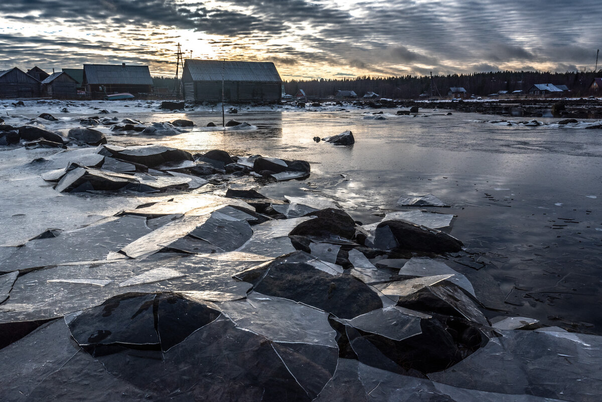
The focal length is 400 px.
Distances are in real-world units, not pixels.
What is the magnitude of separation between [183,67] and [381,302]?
44.0 metres

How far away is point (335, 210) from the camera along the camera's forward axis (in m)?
4.23

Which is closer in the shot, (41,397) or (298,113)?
(41,397)

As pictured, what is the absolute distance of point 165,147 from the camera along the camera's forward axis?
8.03m

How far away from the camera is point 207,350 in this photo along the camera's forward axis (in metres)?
1.85

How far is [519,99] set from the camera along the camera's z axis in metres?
62.5

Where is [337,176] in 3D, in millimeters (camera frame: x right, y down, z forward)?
(670, -453, 7328)

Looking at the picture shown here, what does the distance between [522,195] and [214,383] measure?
18.5 ft

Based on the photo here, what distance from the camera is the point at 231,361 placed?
1.78m

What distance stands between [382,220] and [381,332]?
2.50 metres

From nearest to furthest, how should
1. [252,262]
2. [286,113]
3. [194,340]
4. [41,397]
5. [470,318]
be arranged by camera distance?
[41,397]
[194,340]
[470,318]
[252,262]
[286,113]

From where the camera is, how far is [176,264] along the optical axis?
9.23 ft

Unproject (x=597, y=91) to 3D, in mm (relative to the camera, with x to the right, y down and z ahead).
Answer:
(46942, -17301, 62938)

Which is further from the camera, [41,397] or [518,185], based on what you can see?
[518,185]

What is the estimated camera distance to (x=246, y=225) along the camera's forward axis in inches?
151

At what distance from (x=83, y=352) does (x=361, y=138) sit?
42.5 feet

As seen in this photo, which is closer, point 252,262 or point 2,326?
point 2,326

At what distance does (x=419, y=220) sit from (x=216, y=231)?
2422 millimetres

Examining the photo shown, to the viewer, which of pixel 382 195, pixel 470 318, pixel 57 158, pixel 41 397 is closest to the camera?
pixel 41 397

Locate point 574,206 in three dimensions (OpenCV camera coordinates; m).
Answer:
(3.64, 0.07, 5.30)

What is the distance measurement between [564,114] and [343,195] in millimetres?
26653

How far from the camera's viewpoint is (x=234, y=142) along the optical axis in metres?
12.5

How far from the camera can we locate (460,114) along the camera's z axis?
2938cm
